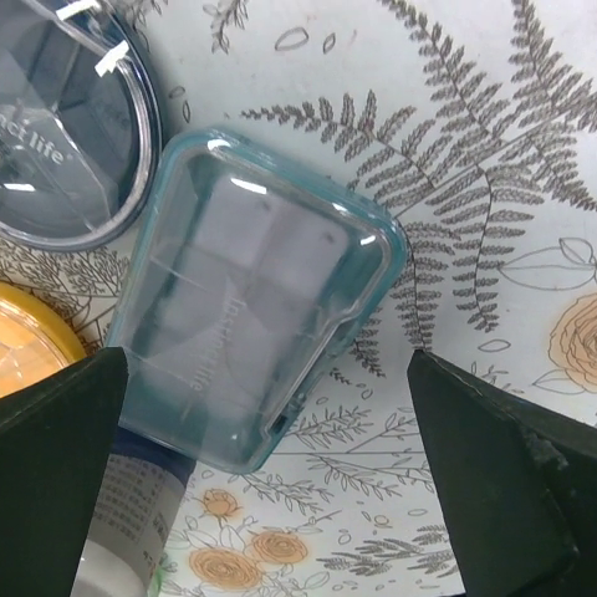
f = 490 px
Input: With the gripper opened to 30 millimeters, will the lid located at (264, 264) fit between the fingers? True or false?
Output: False
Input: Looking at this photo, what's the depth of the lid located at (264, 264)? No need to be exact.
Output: Measured from the camera, the lid located at (264, 264) is 154 millimeters away.
